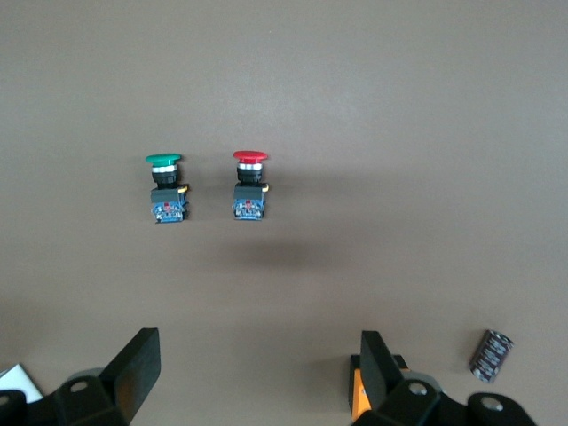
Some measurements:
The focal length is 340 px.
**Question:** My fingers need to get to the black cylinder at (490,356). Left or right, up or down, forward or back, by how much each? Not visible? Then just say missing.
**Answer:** Go 0.279 meters to the right, 0.157 meters down and 0.261 meters forward.

